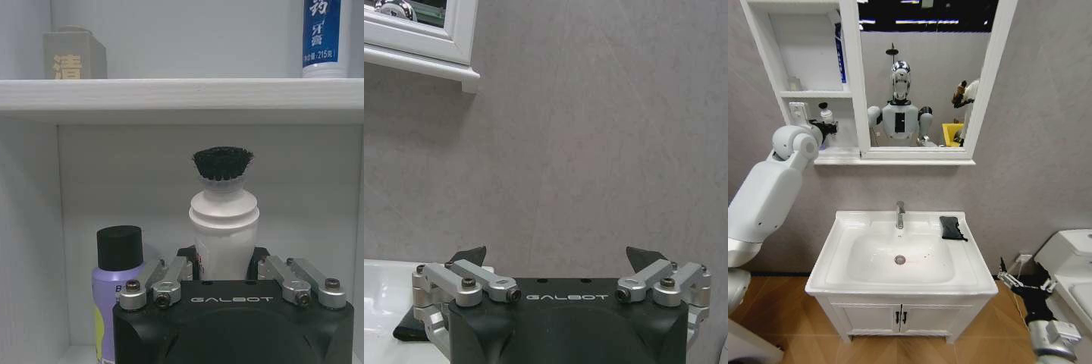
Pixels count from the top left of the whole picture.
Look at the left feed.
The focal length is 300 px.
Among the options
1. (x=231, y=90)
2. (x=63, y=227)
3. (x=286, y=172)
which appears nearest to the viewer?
(x=231, y=90)

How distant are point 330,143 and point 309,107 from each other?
0.341ft

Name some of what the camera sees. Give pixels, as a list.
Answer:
- purple bottle (115,291)
- white brush-capped bottle (223,220)

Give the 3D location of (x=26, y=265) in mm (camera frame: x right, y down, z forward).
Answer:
(-113, 61, 224)

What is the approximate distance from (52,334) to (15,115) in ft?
0.595

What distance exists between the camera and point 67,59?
20.5 centimetres

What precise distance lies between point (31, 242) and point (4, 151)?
0.071 metres

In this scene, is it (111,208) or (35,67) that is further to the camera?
(111,208)

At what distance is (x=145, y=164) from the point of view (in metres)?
0.270

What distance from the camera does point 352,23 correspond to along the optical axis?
231 mm

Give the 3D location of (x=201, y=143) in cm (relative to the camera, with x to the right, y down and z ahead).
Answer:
(1.7, -3.3, 26.3)

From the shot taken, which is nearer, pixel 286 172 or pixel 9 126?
pixel 9 126

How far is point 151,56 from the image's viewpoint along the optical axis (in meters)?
0.258

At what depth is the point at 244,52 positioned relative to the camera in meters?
0.249

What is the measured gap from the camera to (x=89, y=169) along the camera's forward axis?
275 millimetres

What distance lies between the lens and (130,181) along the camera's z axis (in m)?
0.273

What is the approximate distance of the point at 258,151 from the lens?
25.8 cm

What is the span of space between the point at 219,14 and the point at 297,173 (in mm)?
151
